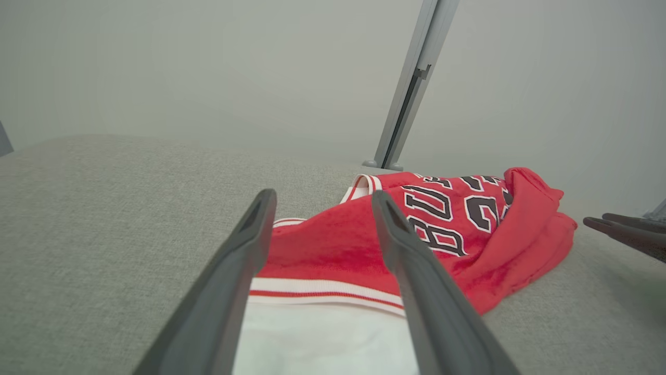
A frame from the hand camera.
**Question:** The point at (x=481, y=20) is how far from the camera?
**Answer:** approx. 544 millimeters

**Question:** The point at (x=54, y=211) is how far from the camera?
**Answer:** approx. 207 millimeters

**Question:** The point at (x=533, y=30) is how far from the camera?
**Answer:** approx. 555 millimeters

**Question:** The point at (x=52, y=262) is how far from the camera?
**Answer:** approx. 167 millimeters

**Question:** The point at (x=409, y=15) is how far from the camera?
**Answer:** approx. 533 millimeters

